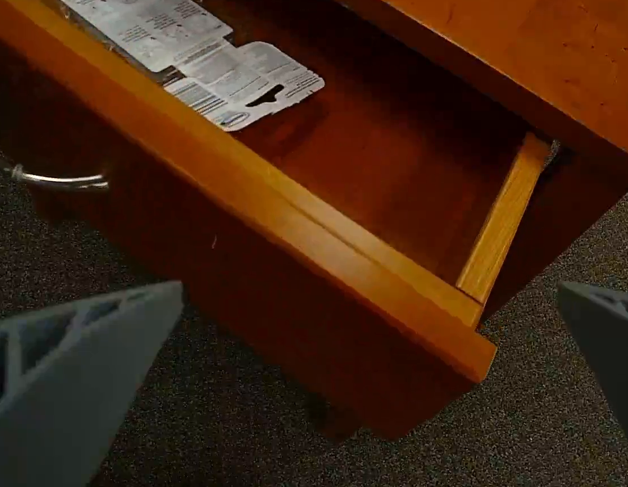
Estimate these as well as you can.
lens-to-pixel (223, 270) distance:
248 millimetres
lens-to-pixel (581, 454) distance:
839 millimetres
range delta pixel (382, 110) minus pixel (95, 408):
299 millimetres
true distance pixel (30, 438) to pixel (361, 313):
152 millimetres
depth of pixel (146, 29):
329 millimetres
